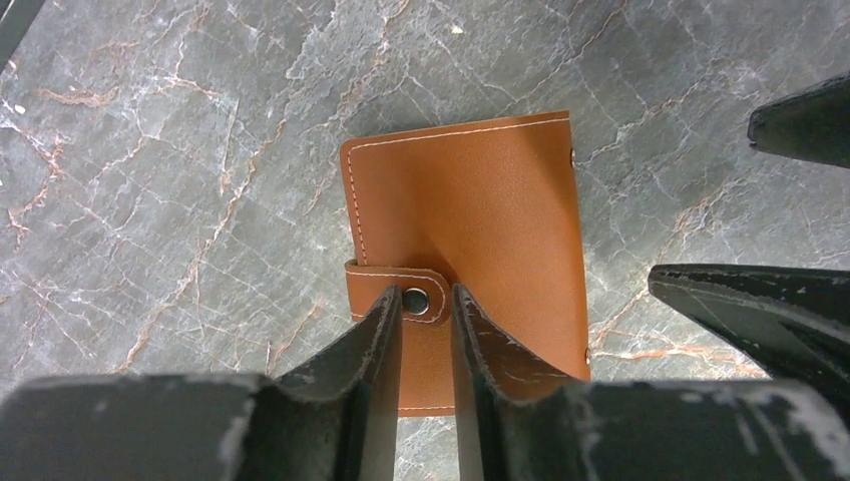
Prompt: In 3D, how far are the fingertips from the brown card holder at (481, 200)? (in m) Format: JSON
Response: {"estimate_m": 0.04}

